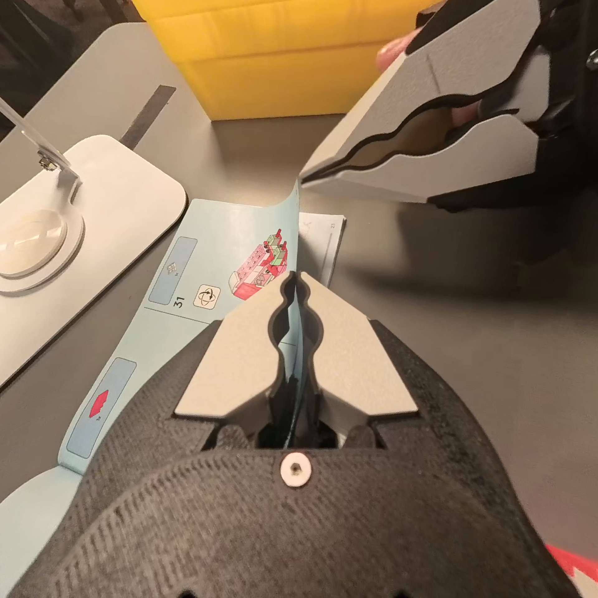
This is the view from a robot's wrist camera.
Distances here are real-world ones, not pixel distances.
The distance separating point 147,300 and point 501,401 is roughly 0.22 m.
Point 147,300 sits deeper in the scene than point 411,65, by 0.08 m.
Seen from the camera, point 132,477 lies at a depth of 0.05 m.
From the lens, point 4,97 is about 1.69 m away.
